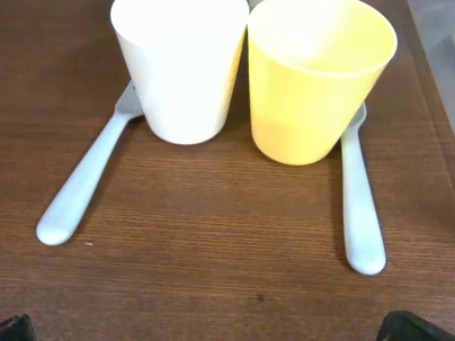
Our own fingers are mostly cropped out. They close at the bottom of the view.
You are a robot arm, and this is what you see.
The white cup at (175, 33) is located 18.6 cm from the end effector's fingertips.
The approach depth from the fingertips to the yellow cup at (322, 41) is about 17.4 cm.
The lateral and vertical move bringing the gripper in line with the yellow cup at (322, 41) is 6.6 cm to the right and 6.4 cm up.
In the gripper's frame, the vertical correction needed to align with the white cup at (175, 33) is 6.8 cm up.
